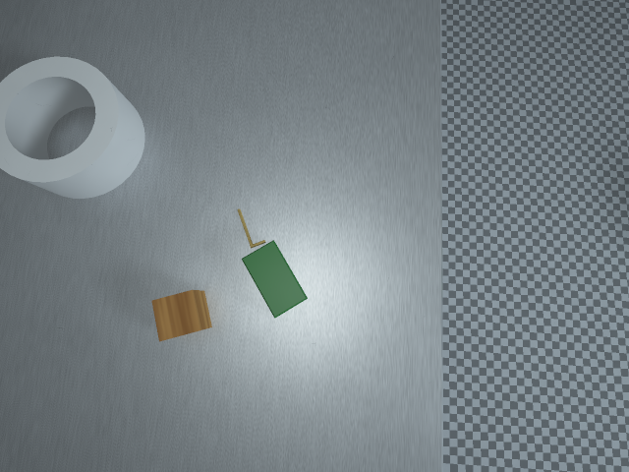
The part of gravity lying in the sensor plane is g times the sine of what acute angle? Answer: Roughly 10 degrees.
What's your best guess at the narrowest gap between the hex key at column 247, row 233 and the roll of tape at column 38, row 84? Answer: Roughly 10.8 cm.
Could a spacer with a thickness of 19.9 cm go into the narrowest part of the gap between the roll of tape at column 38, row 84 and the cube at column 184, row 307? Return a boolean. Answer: False
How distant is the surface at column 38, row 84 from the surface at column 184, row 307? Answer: Roughly 23.5 cm.
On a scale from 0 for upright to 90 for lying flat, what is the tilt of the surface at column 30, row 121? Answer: Roughly 0 degrees.
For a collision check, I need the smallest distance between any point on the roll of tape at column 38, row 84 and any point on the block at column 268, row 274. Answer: Roughly 14.2 cm.
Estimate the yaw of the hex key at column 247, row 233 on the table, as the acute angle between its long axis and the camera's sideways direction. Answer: Roughly 69 degrees.
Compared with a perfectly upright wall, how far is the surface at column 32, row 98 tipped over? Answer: Roughly 0 degrees.
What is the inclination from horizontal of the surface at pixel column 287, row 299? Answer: Roughly 0 degrees.
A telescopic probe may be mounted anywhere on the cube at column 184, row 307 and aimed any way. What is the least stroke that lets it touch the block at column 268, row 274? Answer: Roughly 4.6 cm.
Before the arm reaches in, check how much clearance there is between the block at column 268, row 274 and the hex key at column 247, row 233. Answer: Roughly 0.6 cm.
